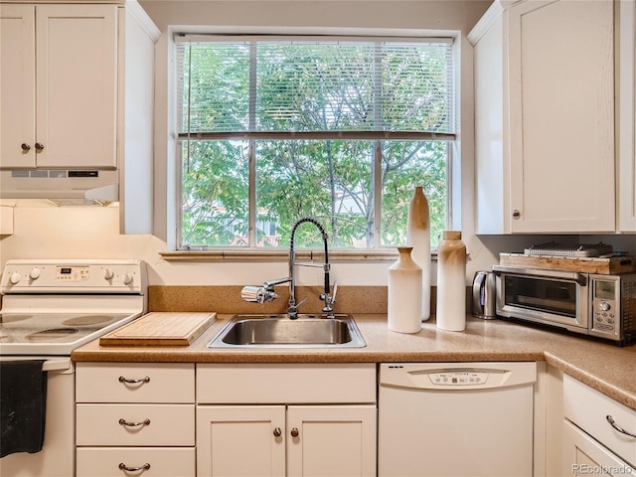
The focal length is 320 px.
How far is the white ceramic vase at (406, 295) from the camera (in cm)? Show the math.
Edge pixels: (405, 246), (404, 333)
Real span ≈ 39.4 cm
Span in pixels = √((405 - 404)² + (333 - 246)²) = 87 px
Distance from the camera = focal length · real span / span in pixels = 320 · 39.4 / 87 = 144.9 cm
